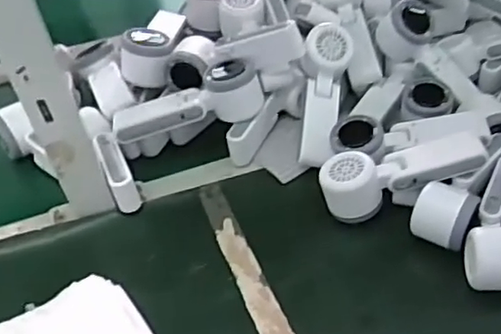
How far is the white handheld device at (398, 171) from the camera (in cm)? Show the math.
Opposite edges: (326, 205), (477, 136)
Physical span ≈ 17.1 cm
Span in pixels = √((477 - 326)² + (205 - 136)²) = 166 px
Focal length ≈ 580 px
Distance from the camera = focal length · physical span / span in pixels = 580 · 17.1 / 166 = 59.7 cm
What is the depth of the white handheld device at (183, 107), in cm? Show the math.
Opposite edges: (112, 120), (263, 91)
Physical span ≈ 17.0 cm
Span in pixels = √((263 - 112)² + (120 - 91)²) = 154 px
Distance from the camera = focal length · physical span / span in pixels = 580 · 17.0 / 154 = 64.0 cm
